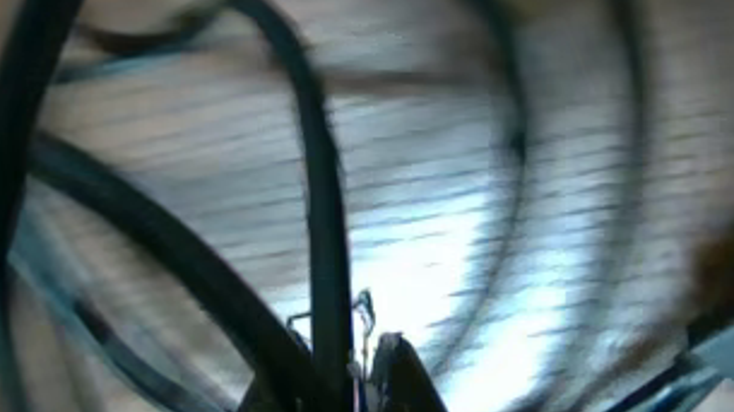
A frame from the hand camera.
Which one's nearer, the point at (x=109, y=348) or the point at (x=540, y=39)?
That would be the point at (x=540, y=39).
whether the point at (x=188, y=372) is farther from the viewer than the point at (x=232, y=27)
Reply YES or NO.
YES
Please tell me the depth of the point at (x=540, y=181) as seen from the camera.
Looks like 0.15 m.
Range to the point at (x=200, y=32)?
That's 0.15 m.
